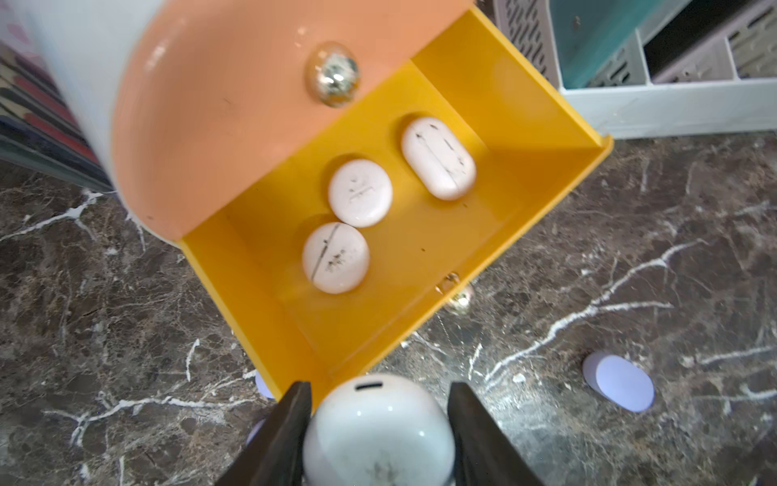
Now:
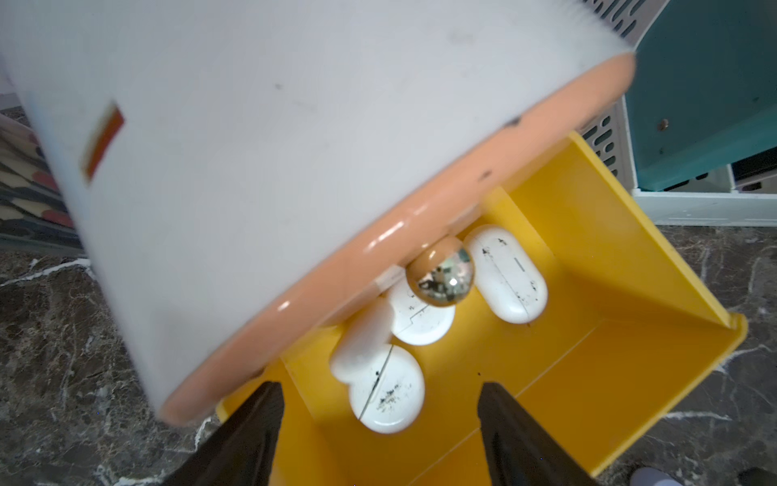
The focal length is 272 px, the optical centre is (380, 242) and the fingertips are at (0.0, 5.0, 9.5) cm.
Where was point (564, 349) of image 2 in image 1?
[495, 220]
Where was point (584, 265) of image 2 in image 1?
[506, 142]
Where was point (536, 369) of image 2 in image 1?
[471, 239]
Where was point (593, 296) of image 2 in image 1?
[516, 170]
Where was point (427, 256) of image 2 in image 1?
[316, 56]
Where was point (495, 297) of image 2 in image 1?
[427, 174]
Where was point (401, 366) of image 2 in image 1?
[346, 236]
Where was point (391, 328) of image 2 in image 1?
[335, 211]
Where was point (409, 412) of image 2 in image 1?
[355, 272]
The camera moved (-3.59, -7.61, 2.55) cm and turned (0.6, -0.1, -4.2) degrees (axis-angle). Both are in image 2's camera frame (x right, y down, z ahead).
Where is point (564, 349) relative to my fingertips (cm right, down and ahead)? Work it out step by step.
In image 1: (495, 220)
Lens distortion: small, but non-square pixels can throw off triangulation
Depth ~ 18.9 cm
Right of the camera ~ 12.9 cm
Down from the camera ~ 7.0 cm
From the fingertips = (right, down, depth) - fingertips = (12.9, 7.0, 18.9) - (0.0, 5.0, 9.5) = (12.9, 2.0, 9.4) cm
Between the fingers? no
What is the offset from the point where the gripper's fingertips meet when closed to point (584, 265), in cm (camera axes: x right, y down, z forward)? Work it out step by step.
In image 1: (506, 142)
Lens distortion: small
Corrected for the turn = (506, 142) rotated by (-0.6, 0.1, 4.2) degrees = (513, 155)
Disparity in y = 155 - 265 = -110 px
Pixels from centre = 155 - 242 = -87 px
Depth = (focal length * move down - pixels from centre * move ahead) / disparity = (272 * (-7.61) - (-87) * 2.55) / (-110) = (-2069.92 - (-221.85)) / (-110) = -1848.07 / (-110) = 16.8 cm
Right of the camera = (x - centre x) * depth / focal length = (584 - 380) * 16.8 / 272 = 12.6 cm
Down from the camera = (y - centre y) * depth / focal length = (265 - 242) * 16.8 / 272 = 1.4 cm
From the fingertips = (right, down, depth) - fingertips = (12.6, 1.4, 16.8) - (0.0, 5.0, 9.5) = (12.6, -3.6, 7.3) cm
Between the fingers? no
